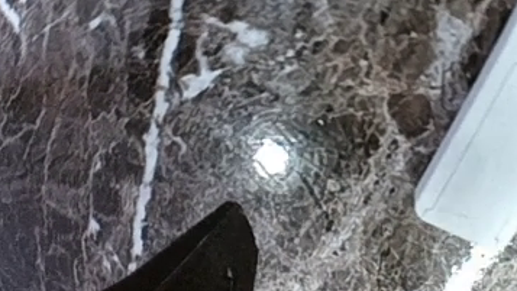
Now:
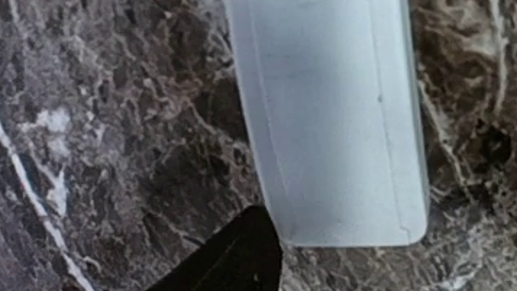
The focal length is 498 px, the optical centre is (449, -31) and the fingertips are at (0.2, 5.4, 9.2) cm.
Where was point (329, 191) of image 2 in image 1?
[474, 197]
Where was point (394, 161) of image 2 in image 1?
out of view
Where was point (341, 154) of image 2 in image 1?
[498, 180]
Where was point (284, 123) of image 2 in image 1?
[479, 147]
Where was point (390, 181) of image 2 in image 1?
[510, 209]
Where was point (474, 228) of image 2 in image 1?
[503, 263]
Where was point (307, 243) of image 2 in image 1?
[430, 220]
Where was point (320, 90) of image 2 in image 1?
[512, 140]
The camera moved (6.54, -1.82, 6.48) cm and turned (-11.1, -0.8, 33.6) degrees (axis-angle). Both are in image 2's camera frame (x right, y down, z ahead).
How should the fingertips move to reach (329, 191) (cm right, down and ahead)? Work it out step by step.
Same point in image 1: (474, 197)
Lens distortion: too large to triangulate
Estimated depth ≈ 9.4 cm
Right of the camera ≈ -2.5 cm
Down from the camera ≈ 4.6 cm
From the fingertips = (right, down, depth) - fingertips = (-2.5, 4.6, 9.4) - (0.2, 5.4, 9.2) = (-2.7, -0.8, 0.2) cm
Would closing now pinch that exact spot? maybe
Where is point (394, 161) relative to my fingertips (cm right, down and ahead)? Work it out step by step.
Same point in image 1: out of view, so can't triangulate
Estimated depth ≈ 9.4 cm
Right of the camera ≈ -1.1 cm
Down from the camera ≈ 3.8 cm
From the fingertips = (right, down, depth) - fingertips = (-1.1, 3.8, 9.4) - (0.2, 5.4, 9.2) = (-1.3, -1.6, 0.2) cm
Would closing now pinch that exact spot? maybe
